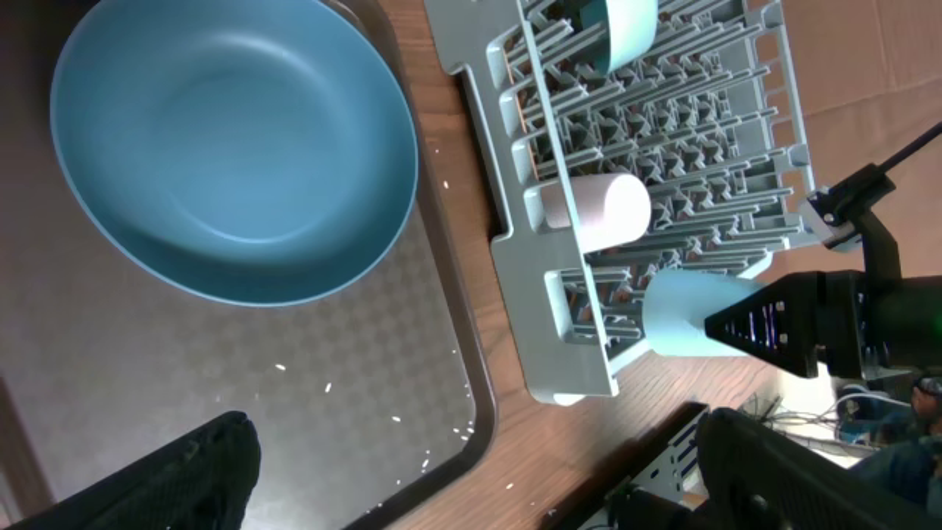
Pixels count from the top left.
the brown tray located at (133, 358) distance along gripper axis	15.7 cm
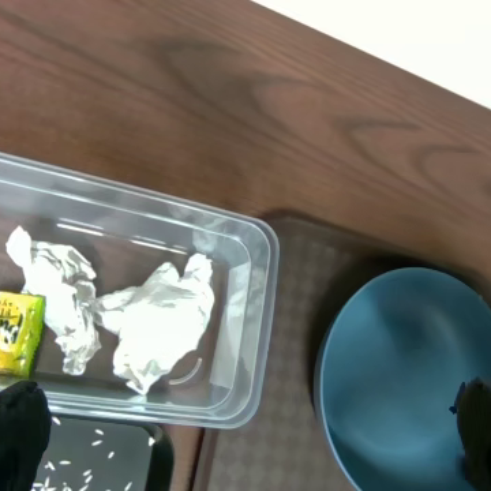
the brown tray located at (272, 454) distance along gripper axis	17.9 cm
